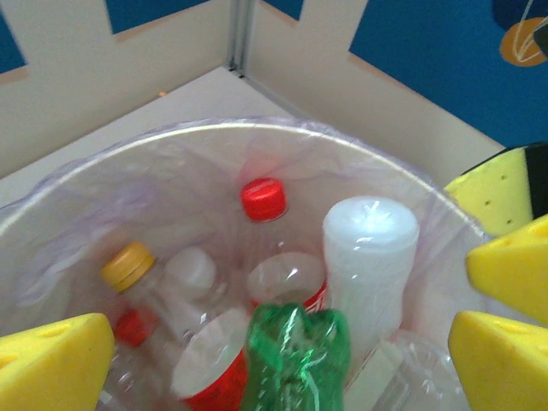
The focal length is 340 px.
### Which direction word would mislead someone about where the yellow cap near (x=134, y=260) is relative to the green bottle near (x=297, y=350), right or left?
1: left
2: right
2: right

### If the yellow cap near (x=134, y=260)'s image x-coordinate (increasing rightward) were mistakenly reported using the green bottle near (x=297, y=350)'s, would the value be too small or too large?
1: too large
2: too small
1: too large

